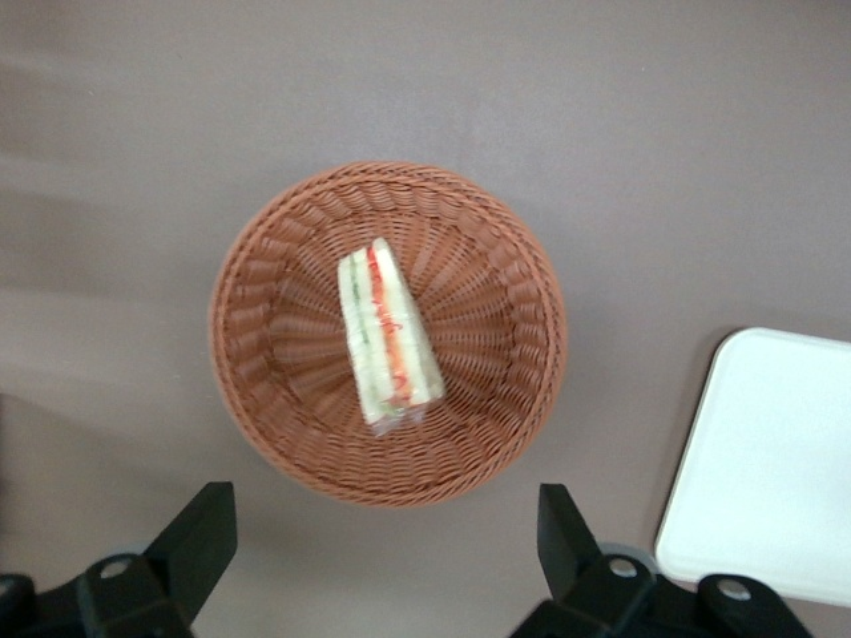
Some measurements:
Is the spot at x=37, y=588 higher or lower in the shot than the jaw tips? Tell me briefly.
The spot at x=37, y=588 is lower in the shot.
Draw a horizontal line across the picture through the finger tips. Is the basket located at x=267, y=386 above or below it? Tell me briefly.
The basket located at x=267, y=386 appears above the finger tips in the picture.
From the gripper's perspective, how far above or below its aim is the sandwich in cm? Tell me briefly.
Estimate: 0.7 cm up.
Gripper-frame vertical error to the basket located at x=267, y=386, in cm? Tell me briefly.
You'd move 5.1 cm down.
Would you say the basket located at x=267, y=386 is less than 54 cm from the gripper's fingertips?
yes
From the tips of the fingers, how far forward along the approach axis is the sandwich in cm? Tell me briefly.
The sandwich is 21.7 cm ahead.
